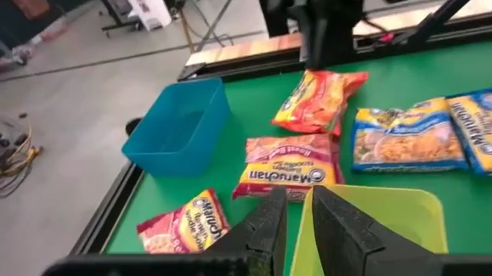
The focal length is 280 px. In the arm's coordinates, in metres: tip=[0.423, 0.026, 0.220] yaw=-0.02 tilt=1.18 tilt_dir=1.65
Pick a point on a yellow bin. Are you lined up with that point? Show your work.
Yellow bin: pixel (404, 209)
Where the gripper would land if lowered straight down: below the image
Error right in the image ≈ 0.085 m
Error up in the image ≈ 0.098 m
Image right, in the arm's axes = (cos(yaw), sin(yaw)) = (cos(-0.02), sin(-0.02)) = (1.000, -0.020)
Image up, in the arm's axes = (-sin(yaw), cos(yaw)) = (0.020, 1.000)
Move = error right × image right + error up × image up = 0.085 × (1.000, -0.020) + 0.098 × (0.020, 1.000) = (0.087, 0.096) m
Goal = tip + move = (0.423, 0.026) + (0.087, 0.096) = (0.510, 0.122) m
Distance to move = √(0.087² + 0.096²) = 0.130 m
Lined up (within 0.02 m)? 0.130 ≥ 0.02, so no
